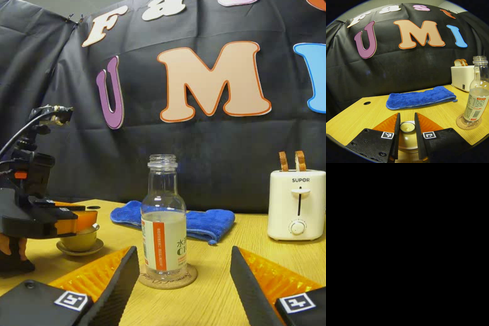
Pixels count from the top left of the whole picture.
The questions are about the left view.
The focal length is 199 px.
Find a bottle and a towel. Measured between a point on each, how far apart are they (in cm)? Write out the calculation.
Bottle: at (163, 215), depth ≈ 24.0 cm
Towel: at (201, 222), depth ≈ 44.5 cm
Offset in the image plane ≈ 10.2 cm
Depth offset = 44.5 − 24.0 = 20.5 cm
Distance = √(offset in the image plane² + depth offset²) = √(10.2² + 20.5²) = 22.9 cm
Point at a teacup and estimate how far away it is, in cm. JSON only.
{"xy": [81, 240], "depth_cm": 28.5}
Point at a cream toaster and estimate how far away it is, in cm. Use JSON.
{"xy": [297, 203], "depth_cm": 37.2}
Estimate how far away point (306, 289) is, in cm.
7.5
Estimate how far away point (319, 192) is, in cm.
35.6
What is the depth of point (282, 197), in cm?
39.2
